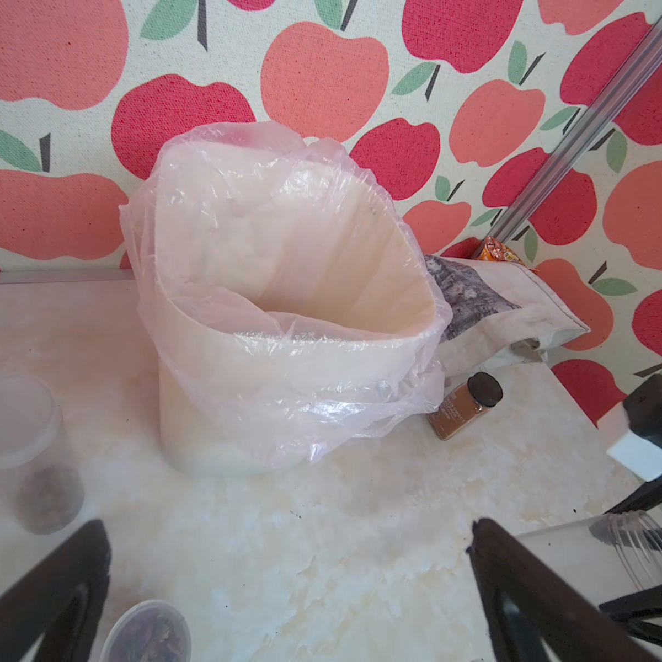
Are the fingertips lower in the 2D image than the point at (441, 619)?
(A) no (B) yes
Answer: (A) no
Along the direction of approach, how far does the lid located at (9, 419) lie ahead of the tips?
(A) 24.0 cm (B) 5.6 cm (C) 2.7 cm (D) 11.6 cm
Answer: (D) 11.6 cm
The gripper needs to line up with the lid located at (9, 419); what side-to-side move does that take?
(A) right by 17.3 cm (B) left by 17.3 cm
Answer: (B) left by 17.3 cm
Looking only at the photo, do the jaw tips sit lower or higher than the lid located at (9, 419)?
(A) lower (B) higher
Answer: (A) lower
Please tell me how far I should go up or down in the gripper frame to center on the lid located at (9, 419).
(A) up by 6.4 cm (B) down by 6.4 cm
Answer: (B) down by 6.4 cm
